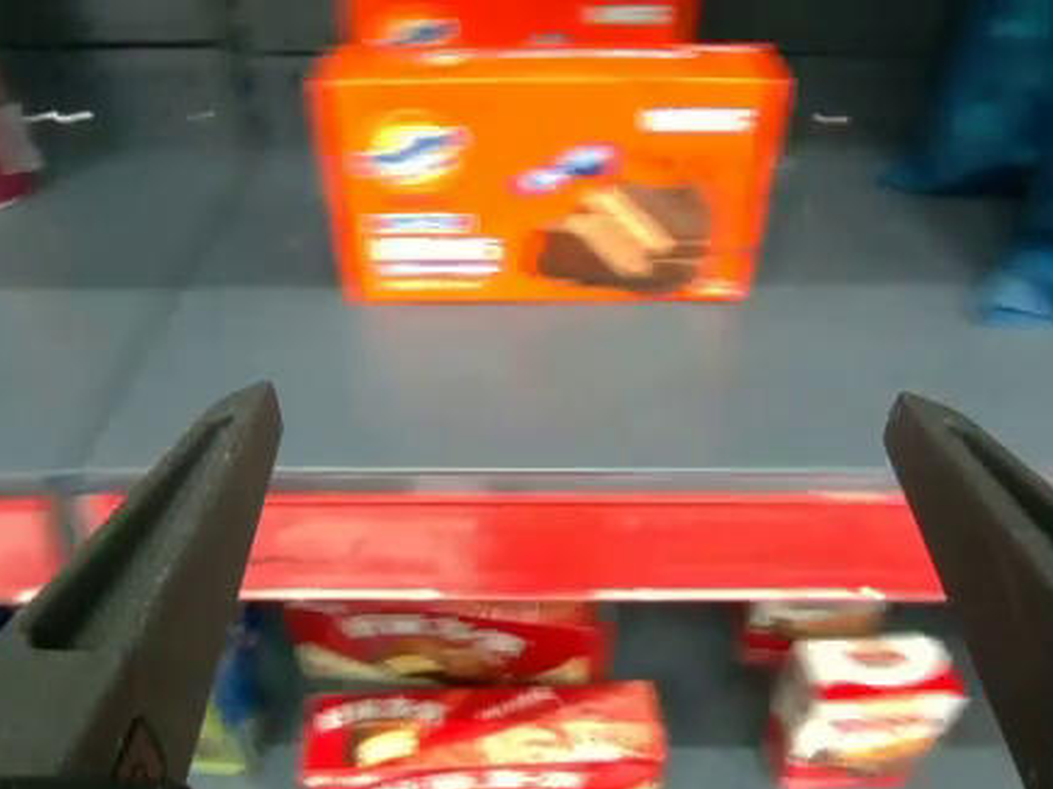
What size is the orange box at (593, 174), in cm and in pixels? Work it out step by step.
Physical size ≈ 18.1 cm
Edges: (323, 174), (770, 174)
Size in the image = 770 - 323 = 447 px
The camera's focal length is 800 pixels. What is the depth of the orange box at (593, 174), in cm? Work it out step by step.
Depth = focal length · physical size / size in the image = 800 · 18.1 / 447 = 32.4 cm
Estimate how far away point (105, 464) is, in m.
0.286
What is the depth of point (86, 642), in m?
0.079
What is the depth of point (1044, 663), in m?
0.087
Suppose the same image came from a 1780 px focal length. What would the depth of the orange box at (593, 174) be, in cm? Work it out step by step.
Depth = focal length · physical size / size in the image = 1780 · 18.1 / 447 = 72.1 cm
